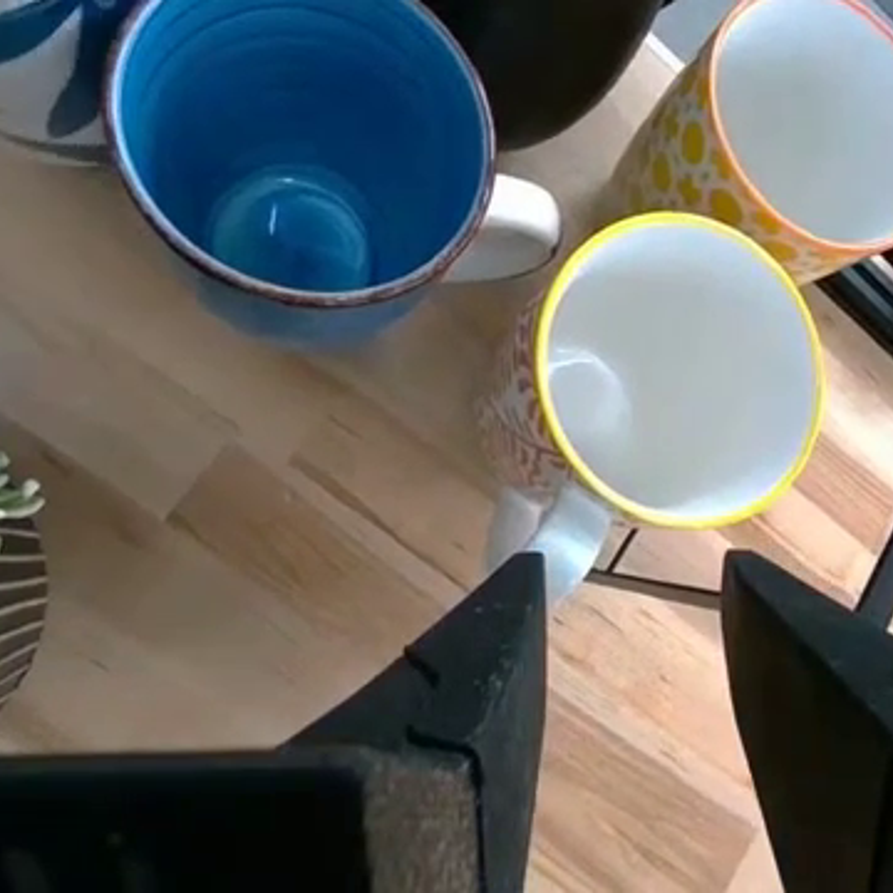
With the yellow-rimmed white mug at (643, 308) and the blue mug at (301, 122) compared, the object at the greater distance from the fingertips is the blue mug.
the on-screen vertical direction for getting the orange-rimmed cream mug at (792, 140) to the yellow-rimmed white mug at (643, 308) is down
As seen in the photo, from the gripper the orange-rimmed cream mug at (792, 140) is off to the right.
